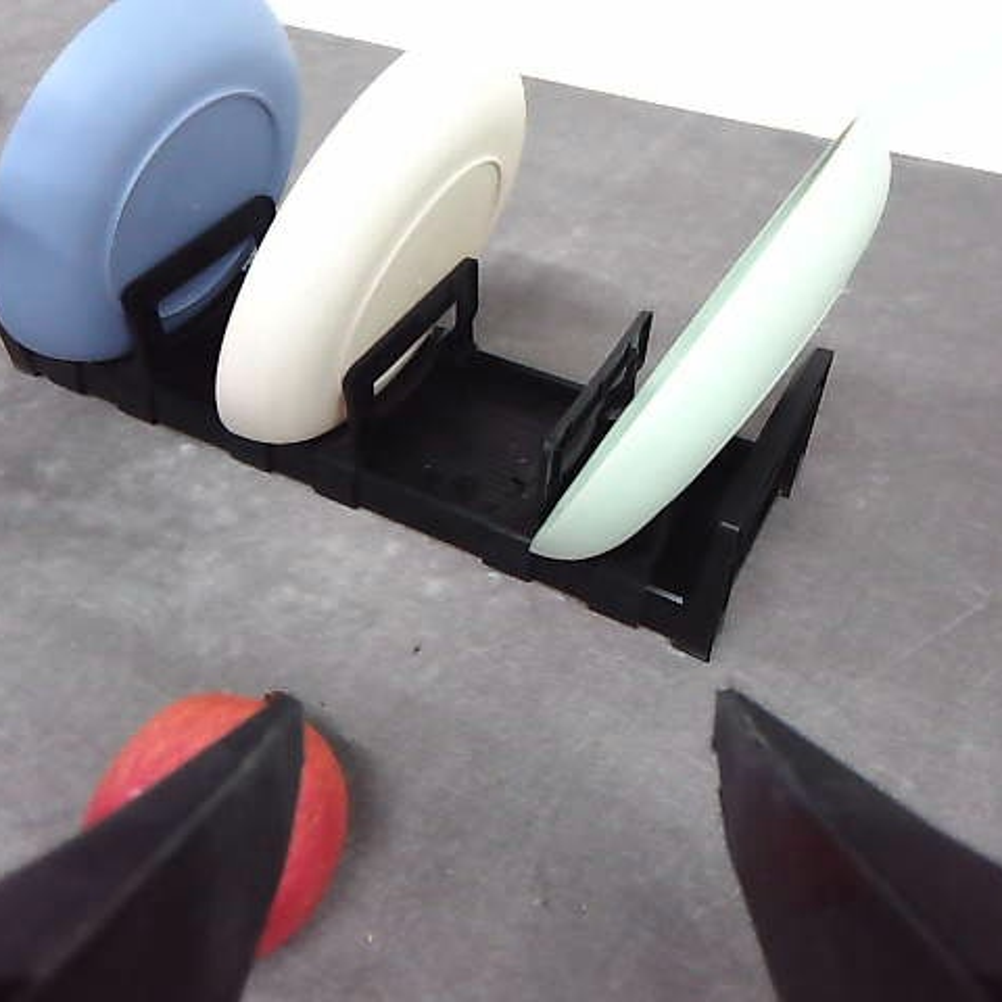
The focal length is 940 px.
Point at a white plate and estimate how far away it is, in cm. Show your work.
Position in the image: (397, 199)
Opposite edges: (238, 432), (490, 68)
Size in the image = sqrt((490 - 238)^2 + (432 - 68)^2) = 443 px
True size ≈ 17.1 cm
Distance from the camera = focal length * true size / size in the image = 940 * 17.1 / 443 = 36.3 cm
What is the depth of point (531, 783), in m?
0.345
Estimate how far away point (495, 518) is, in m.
0.405
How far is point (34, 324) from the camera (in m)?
0.421
